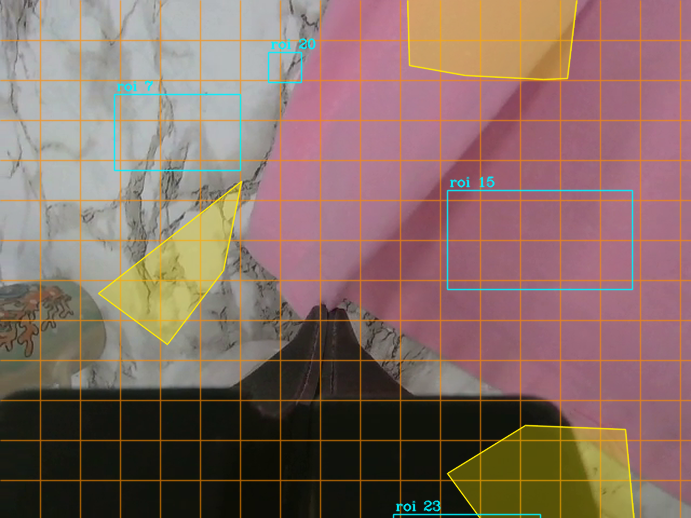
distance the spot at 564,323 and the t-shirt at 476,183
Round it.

roughly 9cm

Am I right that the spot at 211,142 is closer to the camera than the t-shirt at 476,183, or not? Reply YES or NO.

NO

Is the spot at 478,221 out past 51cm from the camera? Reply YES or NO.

NO

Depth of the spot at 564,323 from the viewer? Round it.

roughly 22cm

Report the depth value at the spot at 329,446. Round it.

roughly 3cm

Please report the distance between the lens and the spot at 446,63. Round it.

roughly 20cm

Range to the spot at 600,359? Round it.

roughly 22cm

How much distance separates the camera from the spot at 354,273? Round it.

roughly 24cm

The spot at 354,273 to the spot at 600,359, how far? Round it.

roughly 14cm

